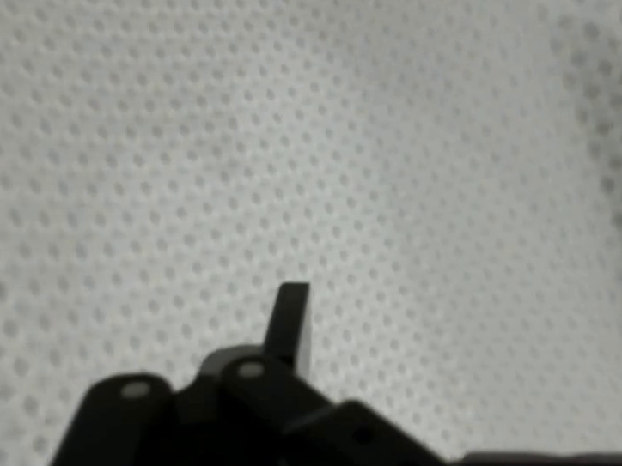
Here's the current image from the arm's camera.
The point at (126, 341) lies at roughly 0.178 m from the camera.
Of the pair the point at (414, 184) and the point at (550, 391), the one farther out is the point at (414, 184).
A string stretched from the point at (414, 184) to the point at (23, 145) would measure 0.121 m.
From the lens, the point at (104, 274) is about 0.180 m away.
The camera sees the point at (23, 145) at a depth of 0.170 m.
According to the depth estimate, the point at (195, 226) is 0.203 m from the camera.
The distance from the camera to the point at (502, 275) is 0.199 m.
